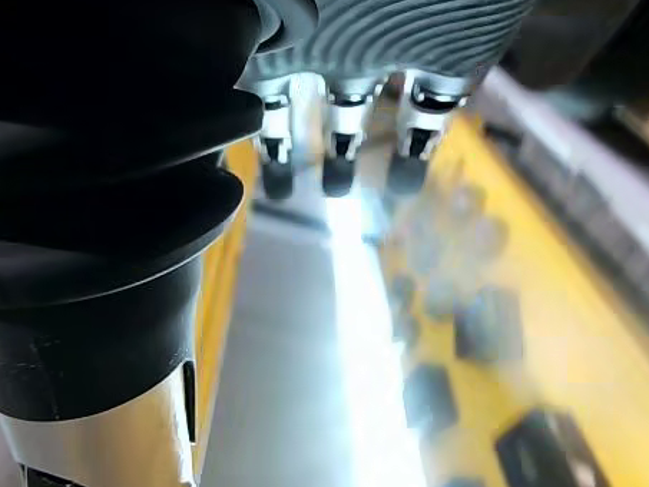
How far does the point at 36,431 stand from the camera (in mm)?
61

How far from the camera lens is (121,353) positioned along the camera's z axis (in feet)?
0.200

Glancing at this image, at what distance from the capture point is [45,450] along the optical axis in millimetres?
63

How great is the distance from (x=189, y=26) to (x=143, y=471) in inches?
2.76

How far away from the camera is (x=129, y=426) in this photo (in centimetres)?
6.7

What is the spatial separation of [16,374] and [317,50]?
0.074 m

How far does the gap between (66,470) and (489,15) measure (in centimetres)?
10.2

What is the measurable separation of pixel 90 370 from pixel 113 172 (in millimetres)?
30

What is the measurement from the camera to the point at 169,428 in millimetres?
74

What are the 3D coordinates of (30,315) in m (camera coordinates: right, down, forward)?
(-0.038, 0.009, 0.052)

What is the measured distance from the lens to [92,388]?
0.061 meters

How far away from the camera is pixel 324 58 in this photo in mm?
86

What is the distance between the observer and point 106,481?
68mm

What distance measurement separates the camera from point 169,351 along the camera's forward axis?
0.068 meters

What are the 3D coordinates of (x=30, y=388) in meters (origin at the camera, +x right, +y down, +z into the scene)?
(-0.041, 0.021, 0.058)

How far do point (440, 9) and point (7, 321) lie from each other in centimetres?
7.9

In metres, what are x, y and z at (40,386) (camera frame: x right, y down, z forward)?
(-0.040, 0.020, 0.058)
